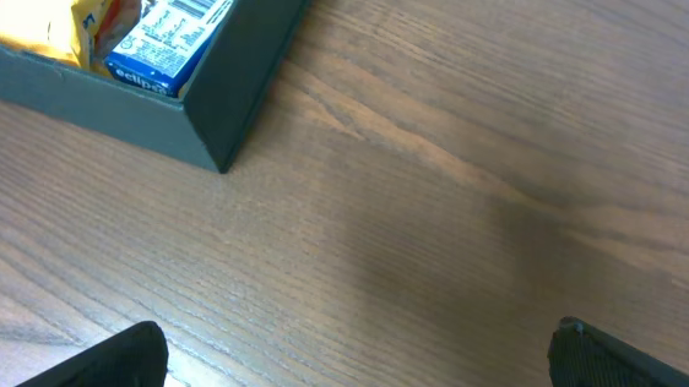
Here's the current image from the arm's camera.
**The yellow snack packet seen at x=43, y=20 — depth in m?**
Approximately 0.188 m.

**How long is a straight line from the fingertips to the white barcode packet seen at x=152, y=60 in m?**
Distance is 0.174 m.

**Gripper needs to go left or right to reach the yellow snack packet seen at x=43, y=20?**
I'd say left.

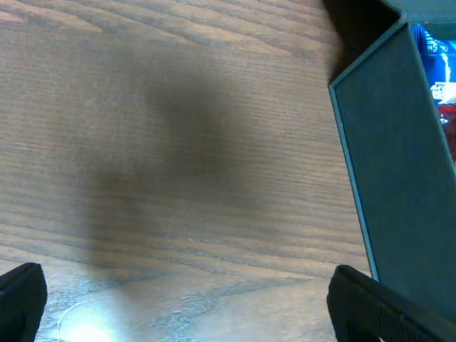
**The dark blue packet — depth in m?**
Approximately 0.199 m.

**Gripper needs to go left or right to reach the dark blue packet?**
I'd say right.

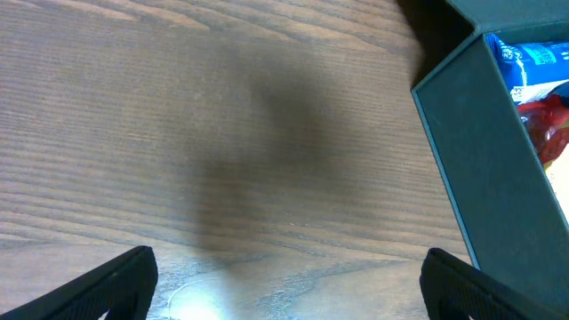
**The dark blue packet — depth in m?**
Approximately 0.191 m.

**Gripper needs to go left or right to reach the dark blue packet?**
I'd say right.

